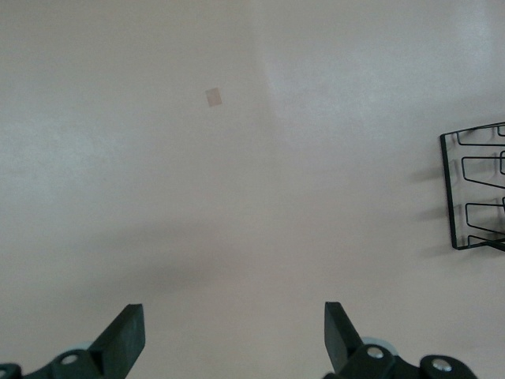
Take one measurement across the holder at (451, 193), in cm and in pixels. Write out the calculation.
Physical span ≈ 22.9 cm
Opposite edges: (472, 128), (472, 248)
Apparent span = 248 - 128 = 120 px
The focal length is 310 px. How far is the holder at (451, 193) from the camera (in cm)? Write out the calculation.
Distance = focal length × physical span / apparent span = 310 × 22.9 / 120 = 59.2 cm
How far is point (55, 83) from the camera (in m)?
0.542
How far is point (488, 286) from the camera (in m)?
0.602
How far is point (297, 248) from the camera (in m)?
0.586
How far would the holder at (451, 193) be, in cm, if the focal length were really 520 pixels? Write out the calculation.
Distance = focal length × physical span / apparent span = 520 × 22.9 / 120 = 99.2 cm
